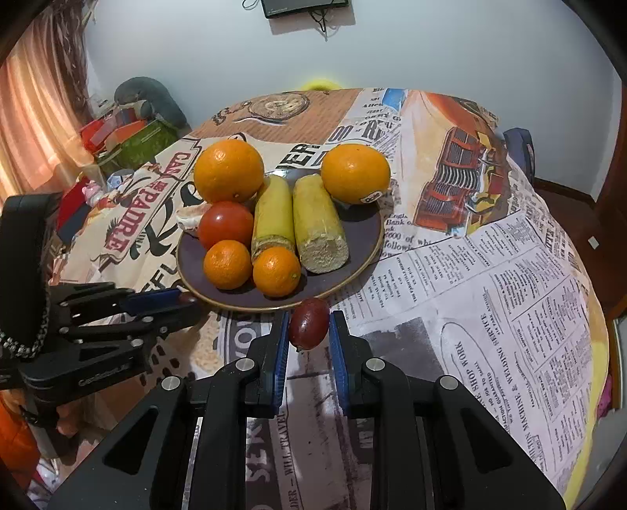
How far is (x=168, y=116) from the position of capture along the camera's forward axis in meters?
1.124

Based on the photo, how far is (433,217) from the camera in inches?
8.04

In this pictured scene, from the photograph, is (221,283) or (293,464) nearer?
(293,464)

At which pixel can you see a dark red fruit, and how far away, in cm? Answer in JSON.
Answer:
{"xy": [309, 323], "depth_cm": 11.3}

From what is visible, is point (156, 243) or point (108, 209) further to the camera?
point (108, 209)

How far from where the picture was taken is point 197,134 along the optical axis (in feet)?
1.441

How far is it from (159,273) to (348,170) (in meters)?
0.210

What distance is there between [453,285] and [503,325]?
0.171ft

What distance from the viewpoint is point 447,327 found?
5.55 inches

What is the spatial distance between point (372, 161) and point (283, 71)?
118.7 cm

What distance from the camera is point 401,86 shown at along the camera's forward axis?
89.9 centimetres

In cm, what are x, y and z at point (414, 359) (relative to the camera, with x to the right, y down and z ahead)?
(6.9, 6.3, 13.5)

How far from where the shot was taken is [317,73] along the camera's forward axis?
948mm

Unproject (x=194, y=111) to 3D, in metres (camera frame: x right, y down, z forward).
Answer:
(-0.703, -0.931, 1.197)

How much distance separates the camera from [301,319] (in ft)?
0.376

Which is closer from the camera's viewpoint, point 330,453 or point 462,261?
point 330,453

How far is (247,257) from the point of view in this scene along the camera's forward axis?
0.564ft

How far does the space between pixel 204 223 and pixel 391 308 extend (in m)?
0.163
